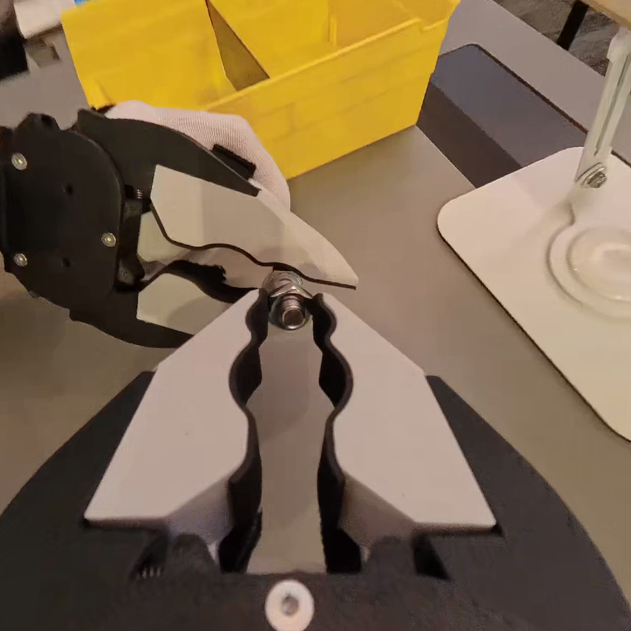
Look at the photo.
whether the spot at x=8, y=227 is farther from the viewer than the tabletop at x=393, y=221 No
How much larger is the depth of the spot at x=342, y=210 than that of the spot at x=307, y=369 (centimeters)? 7.2
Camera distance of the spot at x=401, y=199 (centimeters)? 36.2
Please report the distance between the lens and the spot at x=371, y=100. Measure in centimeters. 35.1
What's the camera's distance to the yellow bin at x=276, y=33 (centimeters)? 45.7
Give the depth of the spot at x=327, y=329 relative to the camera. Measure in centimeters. 11.5
